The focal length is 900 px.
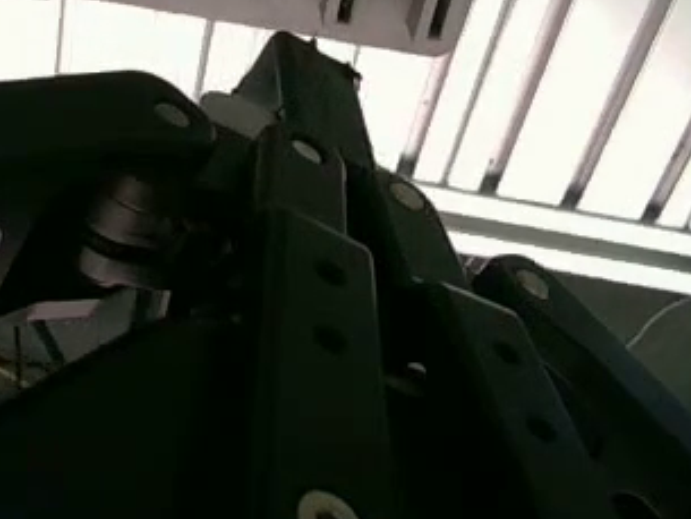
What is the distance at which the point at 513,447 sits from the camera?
0.285 feet

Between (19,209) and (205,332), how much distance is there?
0.026 metres

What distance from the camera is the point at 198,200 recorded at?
11.4cm

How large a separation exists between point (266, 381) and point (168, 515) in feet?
0.046

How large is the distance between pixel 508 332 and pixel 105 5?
0.982ft

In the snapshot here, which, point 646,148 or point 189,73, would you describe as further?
point 646,148

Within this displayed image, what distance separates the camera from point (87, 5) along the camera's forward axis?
35.7 cm

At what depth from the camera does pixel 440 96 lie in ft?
1.299

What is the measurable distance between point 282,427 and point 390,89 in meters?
0.330

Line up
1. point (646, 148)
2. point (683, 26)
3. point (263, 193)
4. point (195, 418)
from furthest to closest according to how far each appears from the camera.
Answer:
point (646, 148)
point (683, 26)
point (263, 193)
point (195, 418)

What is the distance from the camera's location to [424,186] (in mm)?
425

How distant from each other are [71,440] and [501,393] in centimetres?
4.3

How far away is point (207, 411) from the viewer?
8.2 centimetres

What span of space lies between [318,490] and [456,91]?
0.339 metres

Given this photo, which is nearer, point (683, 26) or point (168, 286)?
point (168, 286)

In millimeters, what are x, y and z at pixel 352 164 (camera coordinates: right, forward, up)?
(1, 140, 15)

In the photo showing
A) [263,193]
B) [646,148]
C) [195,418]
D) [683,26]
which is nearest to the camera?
[195,418]

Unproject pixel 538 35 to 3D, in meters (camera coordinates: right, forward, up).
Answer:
(0.080, 0.379, 0.094)

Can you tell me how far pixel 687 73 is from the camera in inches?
15.49

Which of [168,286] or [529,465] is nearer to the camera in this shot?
[529,465]

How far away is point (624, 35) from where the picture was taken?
0.380 metres

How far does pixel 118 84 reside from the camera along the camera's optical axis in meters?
0.112

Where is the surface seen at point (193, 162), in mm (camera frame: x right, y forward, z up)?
(-19, 112, 12)
